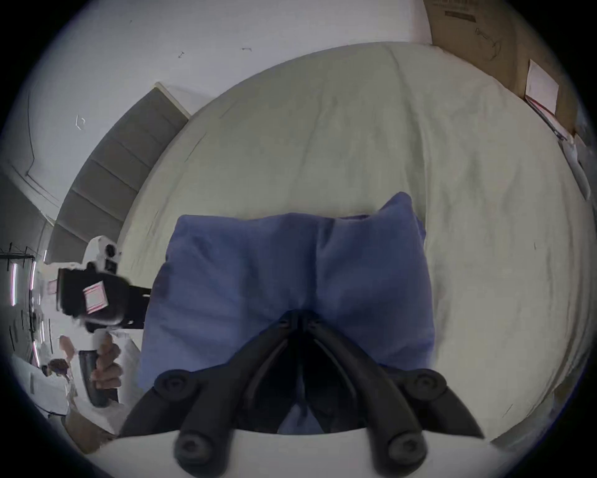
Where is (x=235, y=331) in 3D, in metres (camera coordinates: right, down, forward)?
(-0.051, 0.074, 0.125)

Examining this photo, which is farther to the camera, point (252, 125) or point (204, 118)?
point (204, 118)

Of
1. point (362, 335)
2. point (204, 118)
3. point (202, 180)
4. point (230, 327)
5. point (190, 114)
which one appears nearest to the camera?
point (362, 335)

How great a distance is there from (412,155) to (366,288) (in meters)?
0.131

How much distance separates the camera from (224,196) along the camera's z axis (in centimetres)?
21.3

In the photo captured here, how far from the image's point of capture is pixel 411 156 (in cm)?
13.2

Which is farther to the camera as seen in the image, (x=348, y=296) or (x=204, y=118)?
(x=204, y=118)

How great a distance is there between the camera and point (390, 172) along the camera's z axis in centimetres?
13.5

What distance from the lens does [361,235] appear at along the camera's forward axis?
11.5 cm

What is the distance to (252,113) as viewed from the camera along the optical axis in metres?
0.312

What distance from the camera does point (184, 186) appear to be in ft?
0.966

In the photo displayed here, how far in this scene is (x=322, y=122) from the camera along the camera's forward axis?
200mm

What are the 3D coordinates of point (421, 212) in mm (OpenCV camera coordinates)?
(94, -21, 112)

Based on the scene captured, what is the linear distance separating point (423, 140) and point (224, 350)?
270 millimetres

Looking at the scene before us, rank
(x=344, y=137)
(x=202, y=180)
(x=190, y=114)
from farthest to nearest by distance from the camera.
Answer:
(x=190, y=114) → (x=202, y=180) → (x=344, y=137)

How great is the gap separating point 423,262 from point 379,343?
0.058 metres

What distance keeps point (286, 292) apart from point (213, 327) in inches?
3.07

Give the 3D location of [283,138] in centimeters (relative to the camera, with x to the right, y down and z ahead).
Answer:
(-2.1, -13.9, 21.6)

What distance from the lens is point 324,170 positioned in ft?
0.538

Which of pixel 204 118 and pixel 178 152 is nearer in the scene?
pixel 178 152

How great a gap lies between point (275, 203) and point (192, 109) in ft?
4.110

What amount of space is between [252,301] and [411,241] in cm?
12.3

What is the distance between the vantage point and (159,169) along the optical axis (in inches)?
19.71
